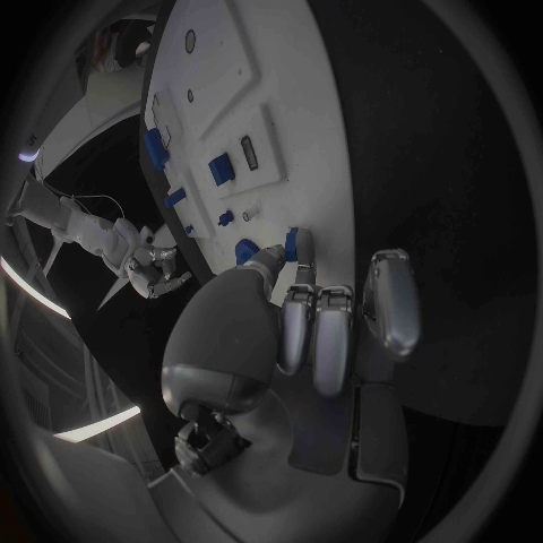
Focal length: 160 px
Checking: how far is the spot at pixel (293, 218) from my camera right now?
0.137 m

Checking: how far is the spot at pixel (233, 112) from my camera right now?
0.106 m

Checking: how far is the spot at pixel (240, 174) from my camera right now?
0.136 m

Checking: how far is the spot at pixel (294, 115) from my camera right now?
0.083 m

